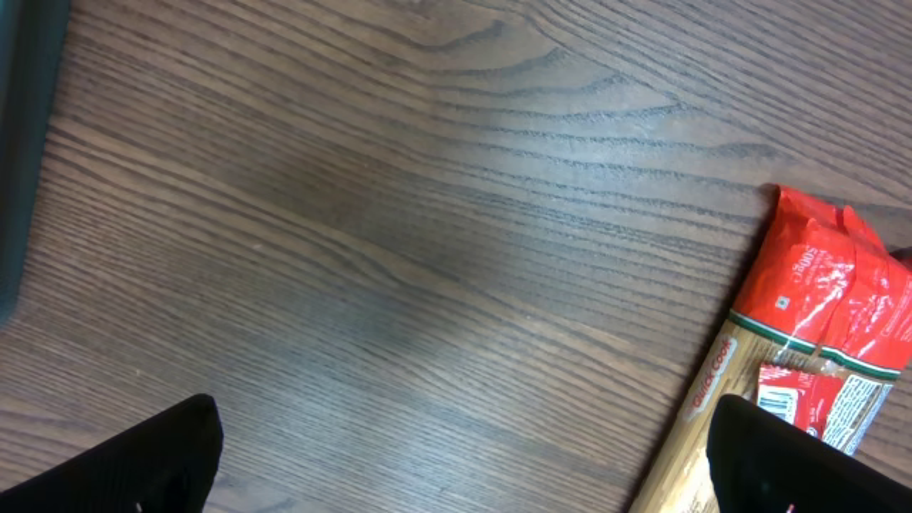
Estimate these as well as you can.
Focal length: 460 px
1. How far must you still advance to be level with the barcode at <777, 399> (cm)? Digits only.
9.2
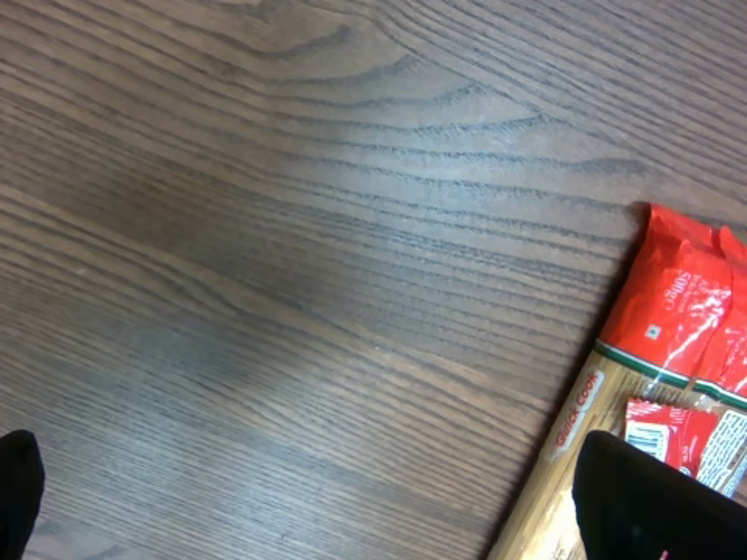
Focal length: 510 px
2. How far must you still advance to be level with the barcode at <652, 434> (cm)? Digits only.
9.3
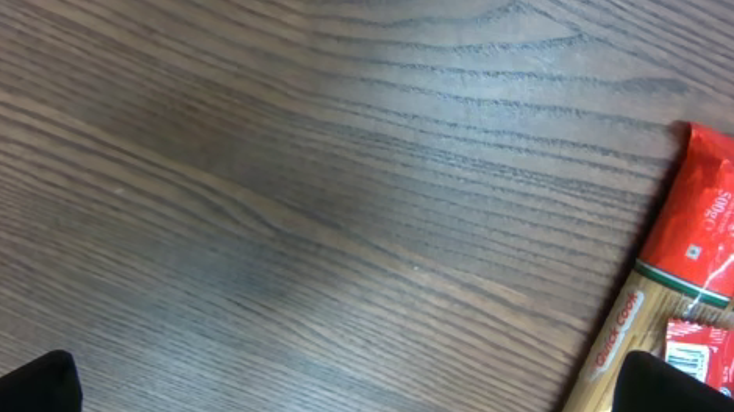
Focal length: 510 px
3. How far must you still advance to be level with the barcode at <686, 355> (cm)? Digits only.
9.3
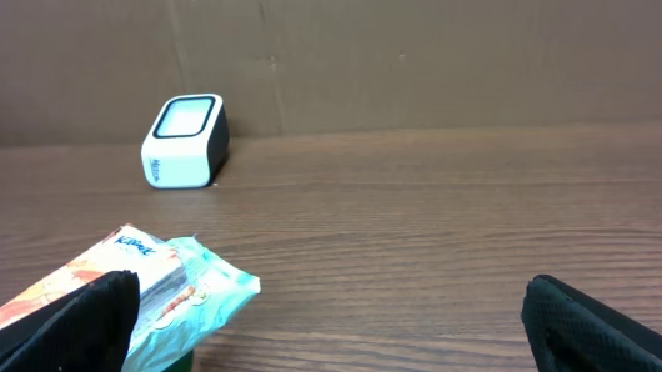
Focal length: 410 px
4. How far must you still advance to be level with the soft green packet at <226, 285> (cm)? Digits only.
8.6
